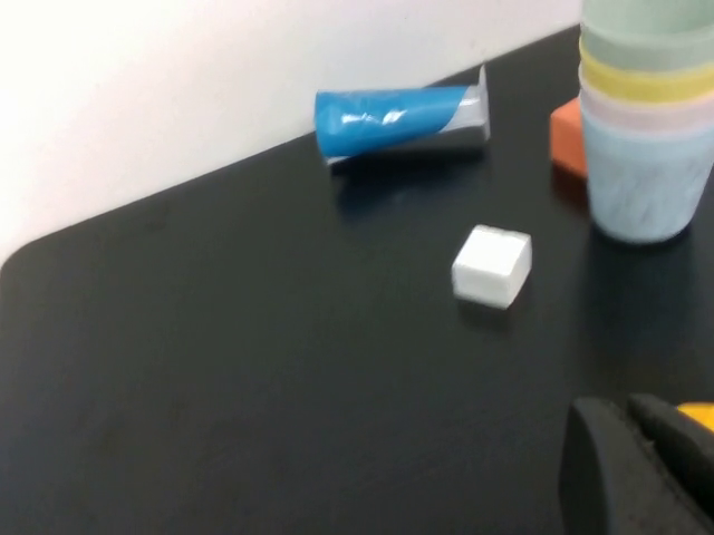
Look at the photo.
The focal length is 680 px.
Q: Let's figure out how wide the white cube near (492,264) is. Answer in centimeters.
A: 5
